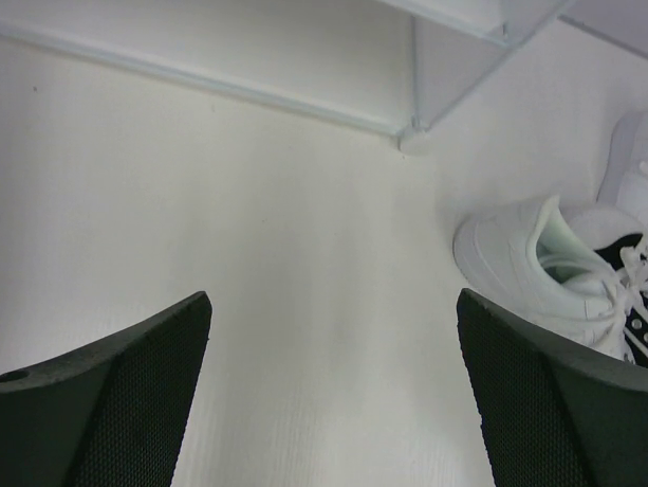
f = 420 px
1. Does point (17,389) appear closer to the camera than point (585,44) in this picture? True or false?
true
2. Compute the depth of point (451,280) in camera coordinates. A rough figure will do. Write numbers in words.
four hundred twenty-eight millimetres
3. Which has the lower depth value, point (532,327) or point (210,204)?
point (532,327)
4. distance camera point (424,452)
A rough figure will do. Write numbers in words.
three hundred seventy-five millimetres
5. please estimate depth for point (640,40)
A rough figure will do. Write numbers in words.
six hundred forty-seven millimetres
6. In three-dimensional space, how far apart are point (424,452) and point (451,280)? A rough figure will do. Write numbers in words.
one hundred sixty-eight millimetres
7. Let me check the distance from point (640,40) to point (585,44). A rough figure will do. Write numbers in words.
one hundred twenty-six millimetres
